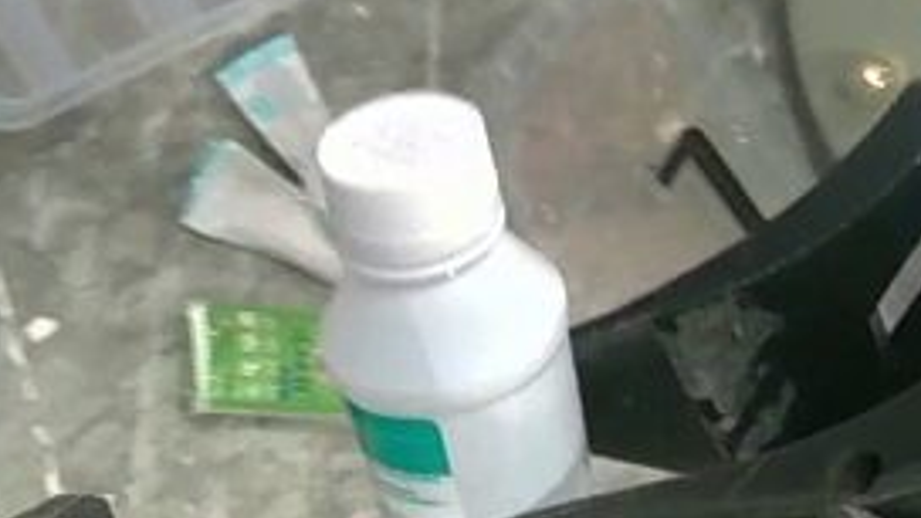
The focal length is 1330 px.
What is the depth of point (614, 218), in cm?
56.4
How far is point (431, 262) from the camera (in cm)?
21.4
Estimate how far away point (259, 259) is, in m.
0.44
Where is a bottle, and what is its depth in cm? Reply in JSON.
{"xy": [441, 343], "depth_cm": 21.9}
